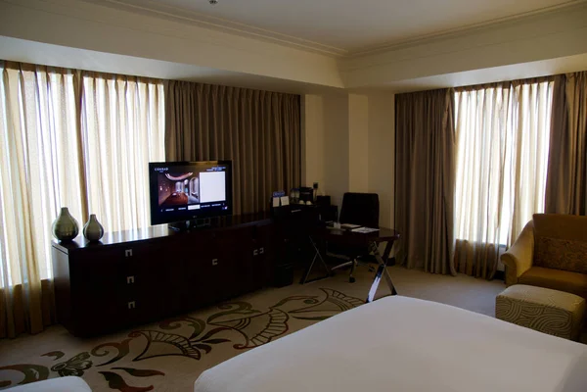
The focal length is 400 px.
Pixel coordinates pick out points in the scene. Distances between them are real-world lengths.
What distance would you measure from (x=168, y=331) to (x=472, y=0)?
3777mm

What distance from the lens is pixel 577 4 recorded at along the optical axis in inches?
131

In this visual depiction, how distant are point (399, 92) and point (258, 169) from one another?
2.17 m

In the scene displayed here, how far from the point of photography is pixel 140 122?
4238mm

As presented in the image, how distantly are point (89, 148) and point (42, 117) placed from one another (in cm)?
47

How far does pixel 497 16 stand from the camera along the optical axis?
3.63 m

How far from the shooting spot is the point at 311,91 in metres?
5.34

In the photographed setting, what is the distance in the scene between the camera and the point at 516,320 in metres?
3.22

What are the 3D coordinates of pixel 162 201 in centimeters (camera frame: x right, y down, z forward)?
(-127, 5, 392)

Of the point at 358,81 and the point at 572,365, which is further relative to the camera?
the point at 358,81

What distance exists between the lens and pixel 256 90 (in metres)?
5.18

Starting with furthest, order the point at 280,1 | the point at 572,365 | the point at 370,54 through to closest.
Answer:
the point at 370,54 > the point at 280,1 > the point at 572,365

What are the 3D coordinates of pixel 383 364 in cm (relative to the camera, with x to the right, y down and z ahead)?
(41, 75, 180)

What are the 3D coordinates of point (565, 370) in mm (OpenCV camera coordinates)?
(1191, 764, 1760)

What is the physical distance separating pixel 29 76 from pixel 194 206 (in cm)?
185

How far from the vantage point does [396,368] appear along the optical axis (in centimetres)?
176

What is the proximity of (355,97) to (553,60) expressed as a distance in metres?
2.43

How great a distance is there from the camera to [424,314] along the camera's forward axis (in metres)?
2.35

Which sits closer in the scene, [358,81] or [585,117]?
[585,117]

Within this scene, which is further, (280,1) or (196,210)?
(196,210)

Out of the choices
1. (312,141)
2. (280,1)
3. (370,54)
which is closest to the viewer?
(280,1)

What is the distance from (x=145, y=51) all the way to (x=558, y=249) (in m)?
4.28

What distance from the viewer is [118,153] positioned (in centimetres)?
410
